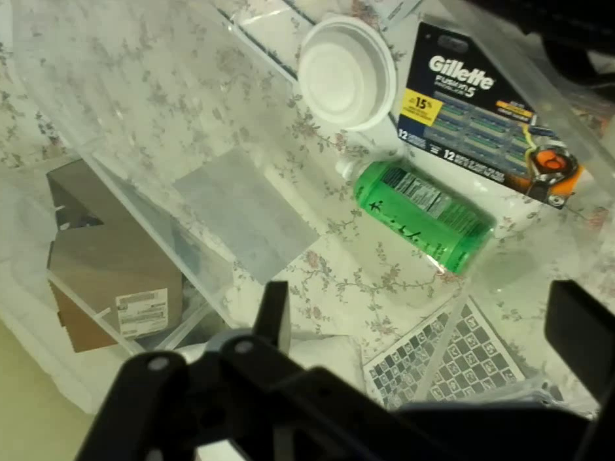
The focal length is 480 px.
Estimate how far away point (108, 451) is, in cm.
8.3
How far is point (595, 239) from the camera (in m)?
0.457
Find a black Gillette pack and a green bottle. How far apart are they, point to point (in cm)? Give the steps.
Black Gillette pack: at (467, 111), depth ≈ 45.0 cm
Green bottle: at (426, 212), depth ≈ 50.8 cm
Difference in the image plane ≈ 9.5 cm
Depth difference = 50.8 - 45.0 = 5.8 cm
Total distance = √(difference in the image plane² + depth difference²) = √(9.5² + 5.8²) = 11.1 cm
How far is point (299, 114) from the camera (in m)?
0.601
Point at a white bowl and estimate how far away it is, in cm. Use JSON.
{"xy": [345, 74], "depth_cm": 49.9}
